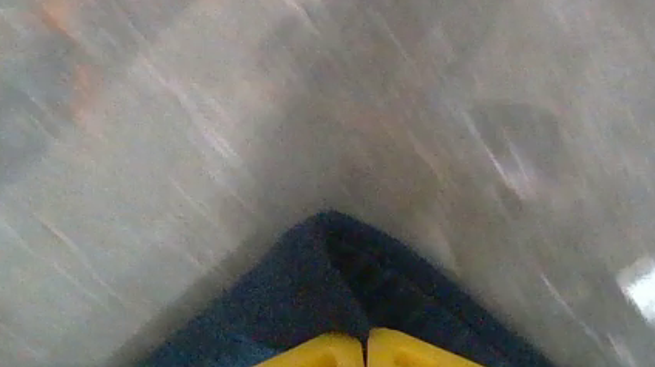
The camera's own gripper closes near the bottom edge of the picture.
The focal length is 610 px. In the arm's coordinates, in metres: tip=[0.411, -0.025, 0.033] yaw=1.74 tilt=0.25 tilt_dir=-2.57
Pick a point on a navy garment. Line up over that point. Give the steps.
Navy garment: pixel (334, 276)
Spot straight below the gripper: (377, 324)
Gap right in the image ≈ -0.008 m
Gap up in the image ≈ 0.009 m
Image right, in the arm's axes = (cos(yaw), sin(yaw)) = (cos(1.74), sin(1.74)) = (-0.168, 0.986)
Image up, in the arm's axes = (-sin(yaw), cos(yaw)) = (-0.986, -0.168)
Move = gap right · image right + gap up · image up = -0.008 · (-0.168, 0.986) + 0.009 · (-0.986, -0.168) = (-0.008, -0.009) m
New position = tip + move = (0.411, -0.025) + (-0.008, -0.009) = (0.403, -0.034) m
Distance to move = √((-0.008)² + (-0.009)²) = 0.012 m
Lined up before moving (within 0.02 m)? 0.012 < 0.02, so yes
